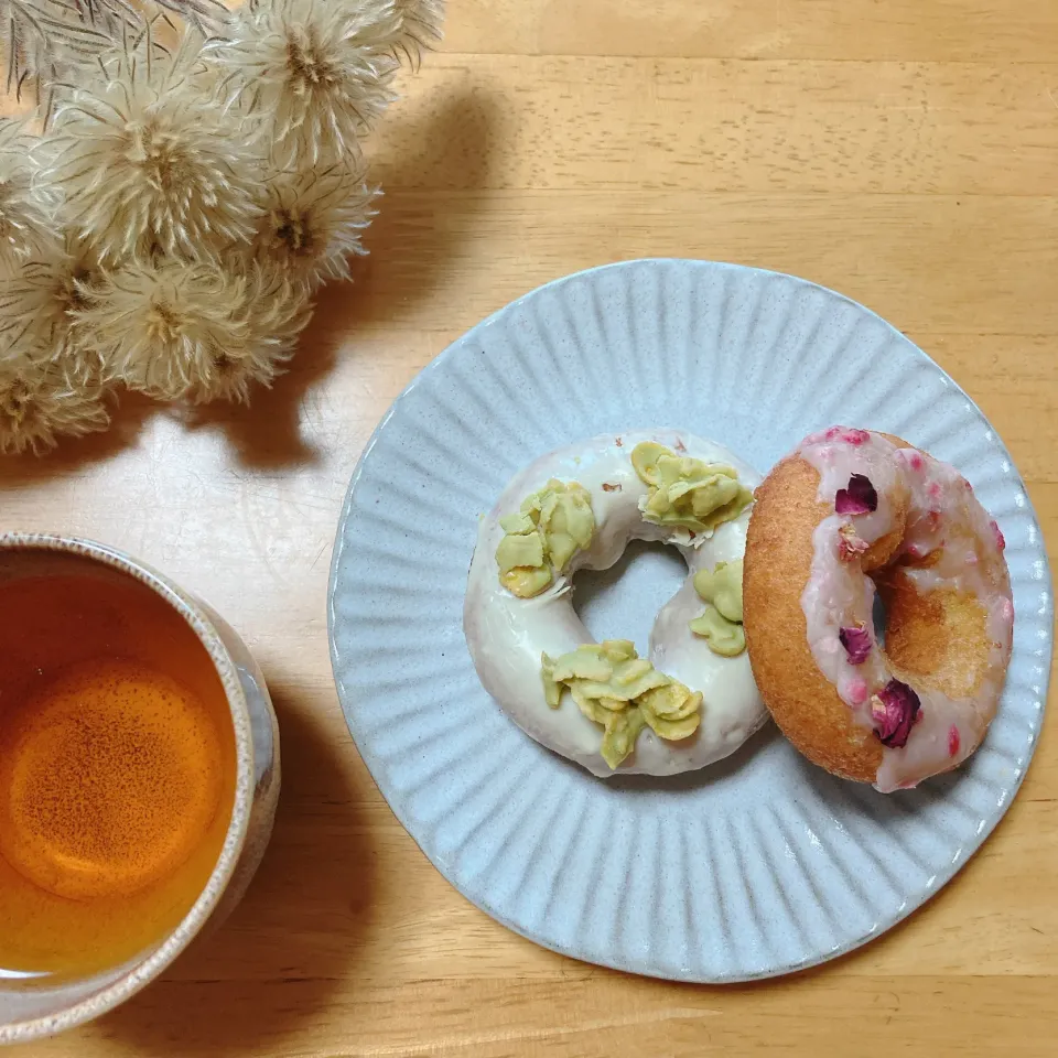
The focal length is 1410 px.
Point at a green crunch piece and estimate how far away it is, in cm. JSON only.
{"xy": [621, 694], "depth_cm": 31.9}
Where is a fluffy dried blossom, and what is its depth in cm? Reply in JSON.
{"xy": [195, 327], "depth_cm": 31.8}
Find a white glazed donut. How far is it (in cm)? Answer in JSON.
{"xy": [562, 628], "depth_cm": 33.1}
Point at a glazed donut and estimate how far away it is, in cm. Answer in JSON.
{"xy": [830, 608], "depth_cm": 29.5}
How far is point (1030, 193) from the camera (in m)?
0.370
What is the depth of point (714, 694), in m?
0.323
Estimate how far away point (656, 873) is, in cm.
33.2
